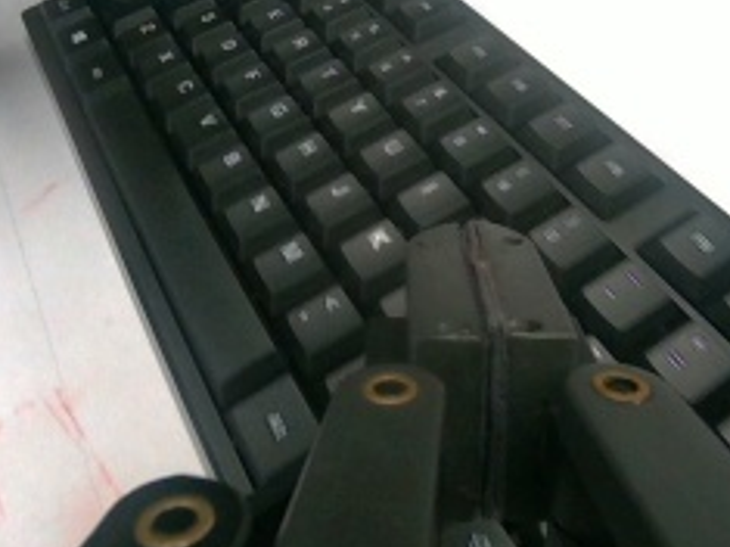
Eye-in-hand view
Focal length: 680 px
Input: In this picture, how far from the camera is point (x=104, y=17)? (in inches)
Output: About 9.3 inches.
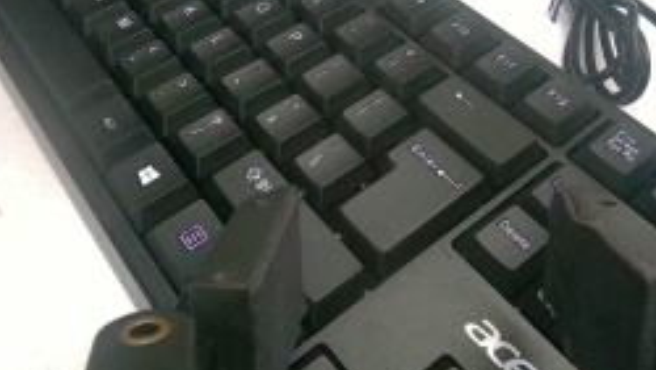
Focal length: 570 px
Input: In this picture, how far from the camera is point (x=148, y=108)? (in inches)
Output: About 6.6 inches.
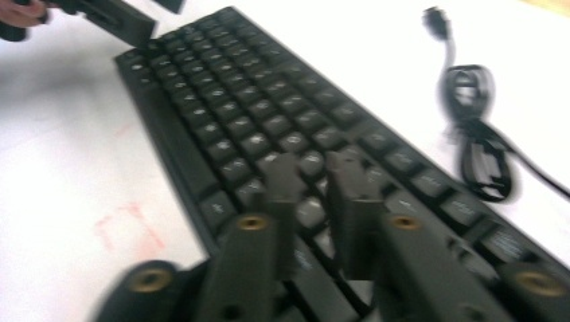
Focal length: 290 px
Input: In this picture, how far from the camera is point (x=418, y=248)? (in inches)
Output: About 2.4 inches.
